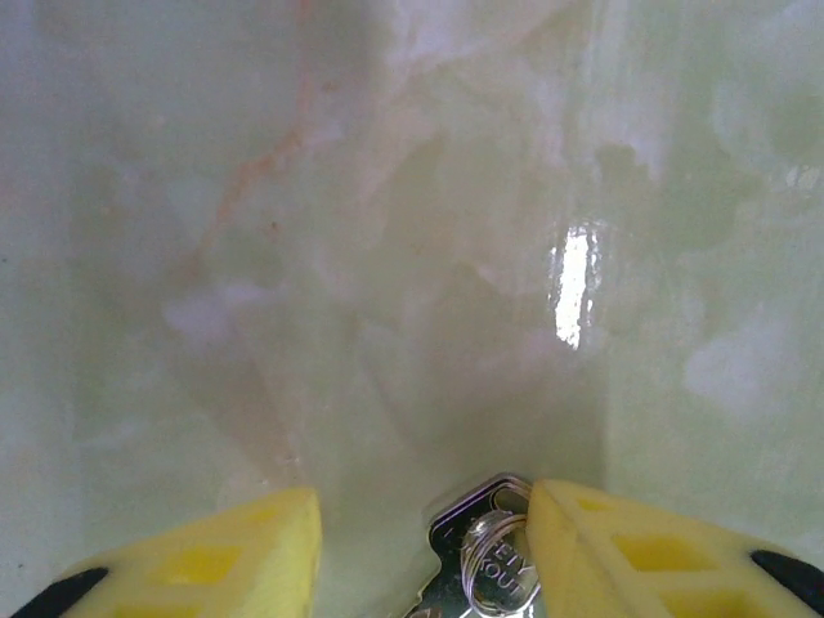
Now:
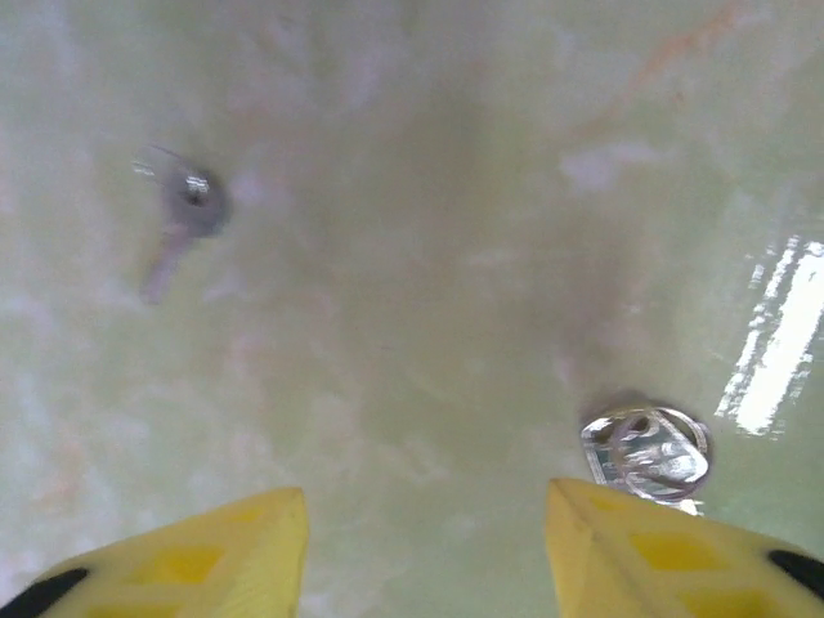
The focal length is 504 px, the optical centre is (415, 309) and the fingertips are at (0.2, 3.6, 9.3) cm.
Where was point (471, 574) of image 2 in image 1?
out of view
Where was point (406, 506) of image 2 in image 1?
out of view
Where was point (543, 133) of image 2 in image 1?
[134, 282]
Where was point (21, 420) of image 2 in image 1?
out of view
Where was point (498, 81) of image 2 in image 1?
[60, 228]
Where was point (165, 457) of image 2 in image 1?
out of view
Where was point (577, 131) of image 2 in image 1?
[172, 277]
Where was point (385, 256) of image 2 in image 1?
out of view
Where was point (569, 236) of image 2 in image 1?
[199, 394]
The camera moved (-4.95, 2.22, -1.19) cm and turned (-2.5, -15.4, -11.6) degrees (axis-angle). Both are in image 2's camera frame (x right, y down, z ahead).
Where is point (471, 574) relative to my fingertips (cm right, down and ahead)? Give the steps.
In image 1: out of view, so can't triangulate
Depth by eye: about 13.7 cm
Right of the camera = (x - centre x) * depth / focal length = (471 - 415) * 13.7 / 504 = 1.5 cm
Down from the camera = (y - centre y) * depth / focal length = (574 - 309) * 13.7 / 504 = 7.2 cm
Offset = (right, down, depth) - fingertips = (1.5, 7.2, 13.7) - (0.2, 3.6, 9.3) = (1.3, 3.6, 4.4) cm
Between the fingers? no
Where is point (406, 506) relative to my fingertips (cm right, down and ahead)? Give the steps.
In image 1: out of view, so can't triangulate
Depth by eye: about 13.9 cm
Right of the camera = (x - centre x) * depth / focal length = (406 - 415) * 13.9 / 504 = -0.2 cm
Down from the camera = (y - centre y) * depth / focal length = (506 - 309) * 13.9 / 504 = 5.4 cm
Offset = (right, down, depth) - fingertips = (-0.2, 5.4, 13.9) - (0.2, 3.6, 9.3) = (-0.4, 1.8, 4.6) cm
Between the fingers? no
